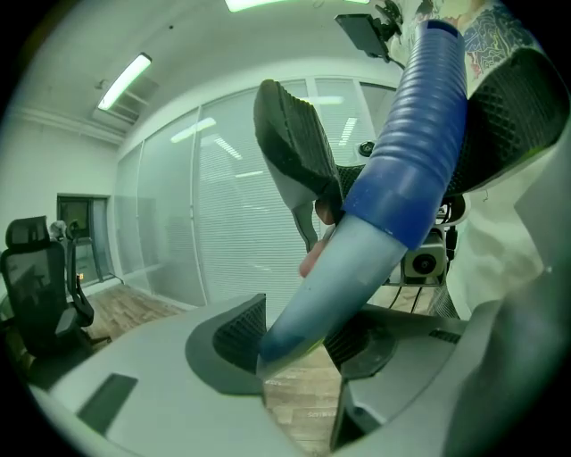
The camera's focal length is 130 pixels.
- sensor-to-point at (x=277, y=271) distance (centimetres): 116.6
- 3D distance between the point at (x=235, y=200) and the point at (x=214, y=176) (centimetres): 34.5
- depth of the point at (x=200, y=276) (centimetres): 127.4
